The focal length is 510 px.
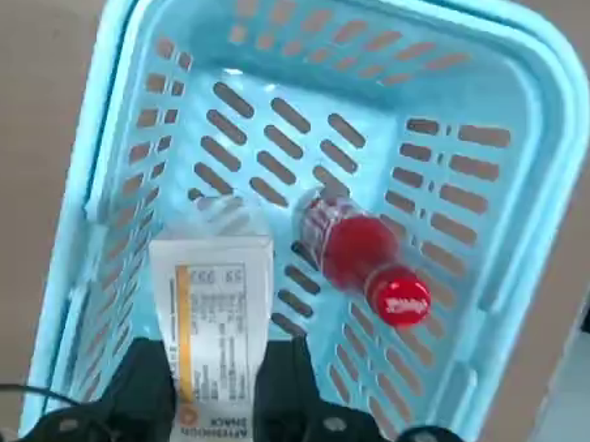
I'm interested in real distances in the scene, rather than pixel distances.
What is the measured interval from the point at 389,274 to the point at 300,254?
6.96 inches

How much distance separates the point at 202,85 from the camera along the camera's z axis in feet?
1.266

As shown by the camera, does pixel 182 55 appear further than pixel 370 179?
No

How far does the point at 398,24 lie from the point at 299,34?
74mm

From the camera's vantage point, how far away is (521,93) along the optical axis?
0.856ft

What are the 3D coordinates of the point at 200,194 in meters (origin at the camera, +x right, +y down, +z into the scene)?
(-0.077, -0.021, 0.406)

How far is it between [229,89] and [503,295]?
24.4 cm

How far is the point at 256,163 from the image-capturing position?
407mm

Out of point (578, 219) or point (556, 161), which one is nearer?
point (556, 161)

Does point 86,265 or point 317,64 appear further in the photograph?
point 317,64

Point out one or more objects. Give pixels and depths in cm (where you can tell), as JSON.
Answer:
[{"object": "bottled Coca-Cola", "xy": [358, 258], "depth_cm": 28.5}, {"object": "blue shopping basket", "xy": [509, 82], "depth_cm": 26.3}, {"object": "cookies", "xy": [212, 316]}]

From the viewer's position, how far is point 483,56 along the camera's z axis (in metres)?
0.256

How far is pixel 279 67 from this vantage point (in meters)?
0.381

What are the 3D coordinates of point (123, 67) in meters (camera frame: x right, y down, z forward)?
(-0.075, -0.067, 0.213)

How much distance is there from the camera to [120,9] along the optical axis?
0.205 m

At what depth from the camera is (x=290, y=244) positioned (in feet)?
1.400

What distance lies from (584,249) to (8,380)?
1.699 ft

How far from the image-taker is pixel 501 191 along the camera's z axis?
10.89 inches
